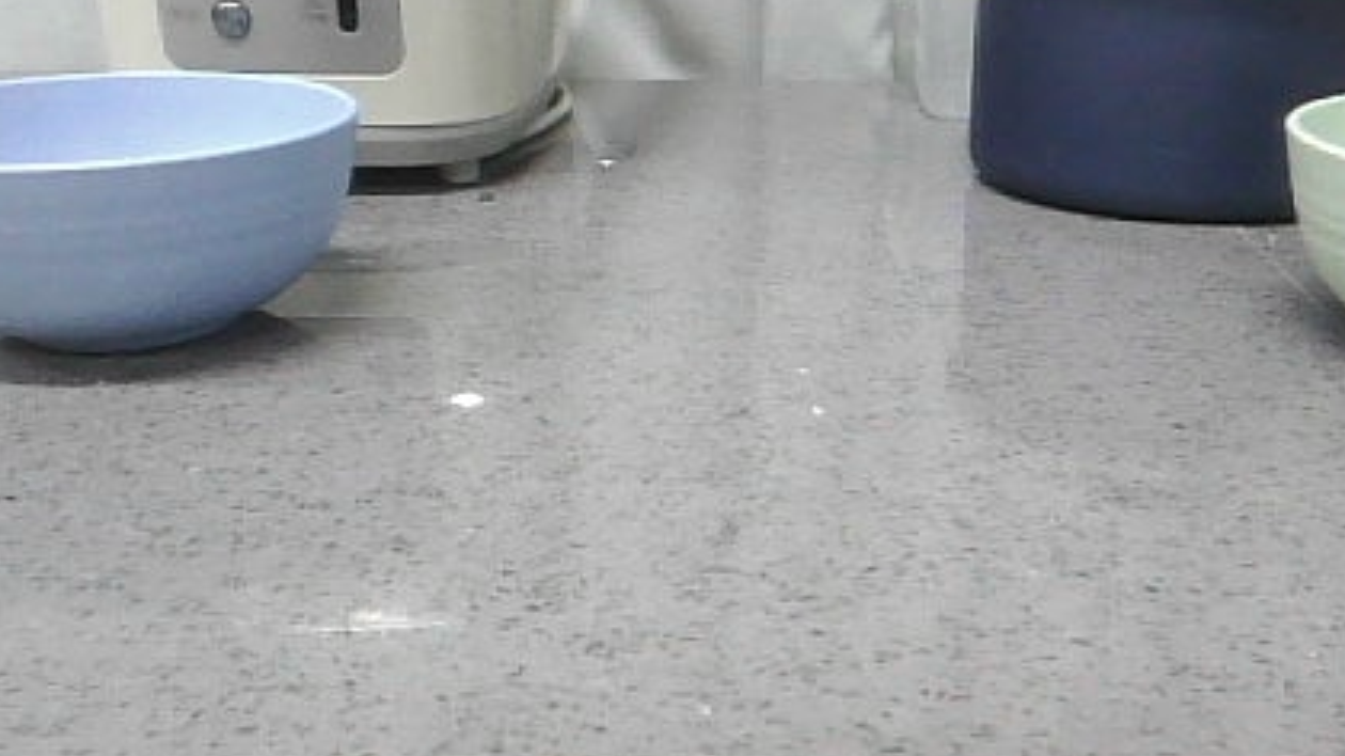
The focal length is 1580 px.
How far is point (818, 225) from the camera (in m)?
0.853
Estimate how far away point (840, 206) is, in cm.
85.2
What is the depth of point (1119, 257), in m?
0.548
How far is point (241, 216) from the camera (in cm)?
39.1
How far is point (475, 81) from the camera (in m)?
0.575
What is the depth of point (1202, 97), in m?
0.525
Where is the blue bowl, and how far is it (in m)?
(81, 213), 0.371 m
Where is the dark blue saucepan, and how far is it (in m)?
(1116, 91), 0.533 m
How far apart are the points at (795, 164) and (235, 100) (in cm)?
40.2
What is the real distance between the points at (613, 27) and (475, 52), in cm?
33.0
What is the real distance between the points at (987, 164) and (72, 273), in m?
0.328
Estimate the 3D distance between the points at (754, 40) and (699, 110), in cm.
4.9
